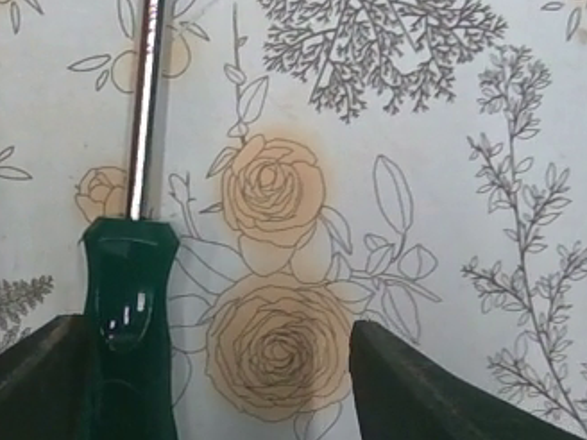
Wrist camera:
What's the z-distance of the point at 446,324 from the camera in inches? A rough figure will do.
7
Taking the point at 2,421 as the closer one, how much farther is the point at 68,34 in inches? A rough figure will do.
3
How do the point at 102,376 and the point at 185,356 compare, which is closer to the camera?
point at 102,376
Distance from camera to the point at 77,414: does it exceed 2 inches?
Yes.
Tell me how far into the scene the point at 550,256 sits, measured from the camera. Use inches. A rough figure will do.
7
Calculate the distance from the point at 446,324 to the point at 2,421. Use inches. A rough figure will do.
5
How far would I have to move to get from the point at 550,256 to the point at 102,376 in a straight line in inches? A rough figure will do.
5
